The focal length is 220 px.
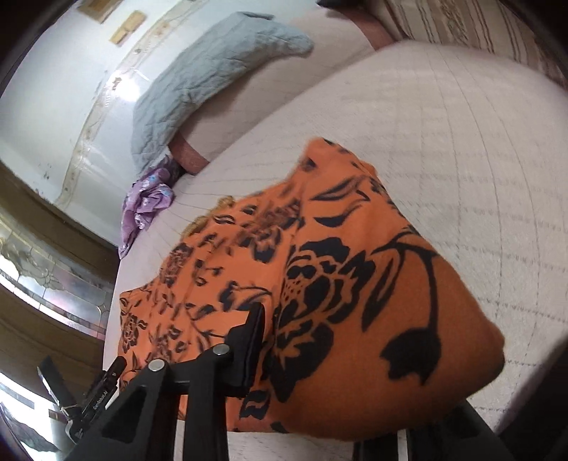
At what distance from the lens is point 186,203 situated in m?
0.500

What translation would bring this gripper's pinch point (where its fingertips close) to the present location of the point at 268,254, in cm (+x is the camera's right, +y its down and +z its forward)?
(-1.7, -3.3, 5.6)

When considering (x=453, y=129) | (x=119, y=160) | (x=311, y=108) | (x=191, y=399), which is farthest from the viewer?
(x=119, y=160)

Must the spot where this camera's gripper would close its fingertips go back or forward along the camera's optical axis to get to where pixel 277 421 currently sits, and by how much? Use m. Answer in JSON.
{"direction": "back", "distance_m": 0.048}

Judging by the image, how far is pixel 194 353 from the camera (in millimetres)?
172

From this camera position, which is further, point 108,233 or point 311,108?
point 108,233

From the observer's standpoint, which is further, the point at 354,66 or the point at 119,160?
the point at 119,160

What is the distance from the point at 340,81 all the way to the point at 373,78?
0.310 feet

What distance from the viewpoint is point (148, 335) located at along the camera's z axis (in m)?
0.242

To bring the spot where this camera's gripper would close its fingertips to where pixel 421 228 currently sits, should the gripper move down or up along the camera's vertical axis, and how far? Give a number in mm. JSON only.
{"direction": "up", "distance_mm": 52}

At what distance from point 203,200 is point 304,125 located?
250mm

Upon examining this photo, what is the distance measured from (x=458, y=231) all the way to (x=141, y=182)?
30.21 inches

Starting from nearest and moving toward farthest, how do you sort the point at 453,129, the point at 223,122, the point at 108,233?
the point at 453,129 < the point at 223,122 < the point at 108,233

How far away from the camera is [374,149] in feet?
0.692

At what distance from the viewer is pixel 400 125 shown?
0.203m

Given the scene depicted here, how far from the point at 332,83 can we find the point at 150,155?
1.776 ft

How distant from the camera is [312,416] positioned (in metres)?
0.069

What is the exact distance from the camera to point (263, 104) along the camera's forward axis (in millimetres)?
512

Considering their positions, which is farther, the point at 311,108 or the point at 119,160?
the point at 119,160

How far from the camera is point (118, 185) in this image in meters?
0.889

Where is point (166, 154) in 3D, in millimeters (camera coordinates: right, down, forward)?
(-428, -338, 636)

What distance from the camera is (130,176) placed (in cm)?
86.9

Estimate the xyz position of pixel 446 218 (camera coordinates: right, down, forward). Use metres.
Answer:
(0.117, -0.023, 0.131)

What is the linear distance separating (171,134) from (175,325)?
55.0 cm

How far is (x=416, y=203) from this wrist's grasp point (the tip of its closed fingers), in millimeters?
129

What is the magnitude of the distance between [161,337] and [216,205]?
24.5 cm

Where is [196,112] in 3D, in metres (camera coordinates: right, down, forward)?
(-0.263, -0.396, 0.499)
